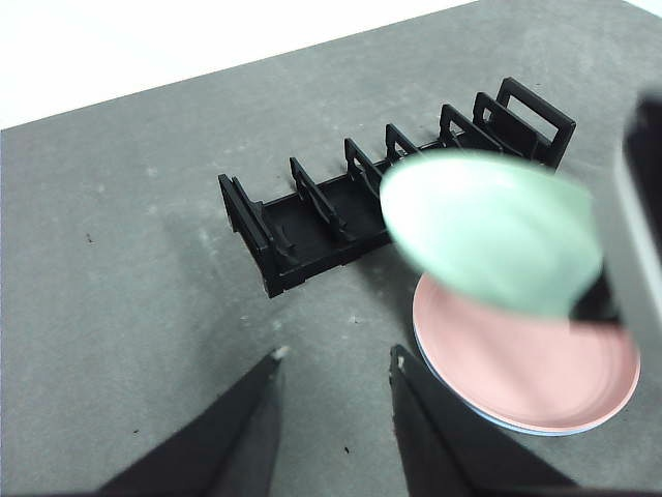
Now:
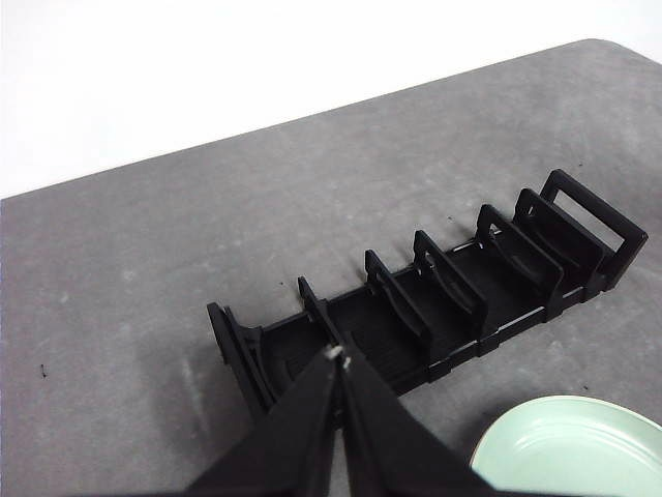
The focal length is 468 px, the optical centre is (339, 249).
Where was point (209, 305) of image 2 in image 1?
[220, 177]
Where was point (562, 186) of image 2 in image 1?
[512, 92]
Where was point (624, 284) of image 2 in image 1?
[564, 172]
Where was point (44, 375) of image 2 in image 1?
[90, 240]
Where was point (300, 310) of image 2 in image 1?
[293, 192]
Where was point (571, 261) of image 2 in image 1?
[516, 151]
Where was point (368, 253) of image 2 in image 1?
[347, 141]
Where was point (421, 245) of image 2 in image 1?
[391, 137]
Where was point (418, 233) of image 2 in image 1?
[388, 126]
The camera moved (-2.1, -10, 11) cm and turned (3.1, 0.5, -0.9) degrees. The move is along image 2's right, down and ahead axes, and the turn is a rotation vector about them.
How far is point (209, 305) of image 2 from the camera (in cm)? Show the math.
In image 1: (220, 177)
Lens distortion: small
Without the rotation = (220, 177) rotated by (-3.1, -0.5, 0.9) degrees = (217, 201)
Shift in y = 201 - 305 = -104 px
Pixels from centre = 201 - 249 = -48 px
Depth = (focal length * move down - pixels from centre * move ahead) / shift = (468 * (-10) - (-48) * 11) / (-104) = (-4680 - (-528)) / (-104) = -4152 / (-104) = 39.9 cm
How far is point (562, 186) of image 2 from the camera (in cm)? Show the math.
In image 1: (512, 92)
Lens distortion: small
Without the rotation = (512, 92) rotated by (-3.1, -0.5, 0.9) degrees = (507, 123)
Shift in y = 123 - 186 = -63 px
Pixels from centre = 123 - 249 = -126 px
Depth = (focal length * move down - pixels from centre * move ahead) / shift = (468 * (-10) - (-126) * 11) / (-63) = (-4680 - (-1386)) / (-63) = -3294 / (-63) = 52.3 cm
